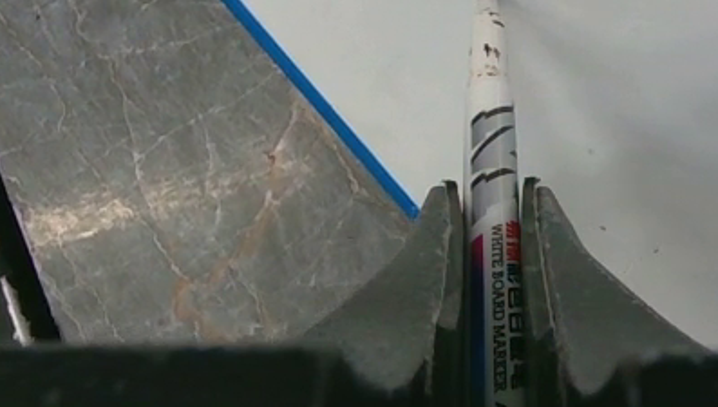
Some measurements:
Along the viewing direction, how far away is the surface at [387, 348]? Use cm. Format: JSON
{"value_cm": 7.6}

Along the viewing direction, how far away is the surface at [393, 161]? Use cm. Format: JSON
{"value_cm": 23.3}

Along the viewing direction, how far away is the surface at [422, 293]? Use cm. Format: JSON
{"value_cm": 9.2}

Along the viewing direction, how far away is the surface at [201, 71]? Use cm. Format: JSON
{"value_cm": 25.8}

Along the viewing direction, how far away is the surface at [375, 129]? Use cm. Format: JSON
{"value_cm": 22.8}

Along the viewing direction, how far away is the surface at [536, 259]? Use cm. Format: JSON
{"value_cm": 10.0}

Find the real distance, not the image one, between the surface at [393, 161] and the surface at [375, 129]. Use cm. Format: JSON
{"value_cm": 1.2}

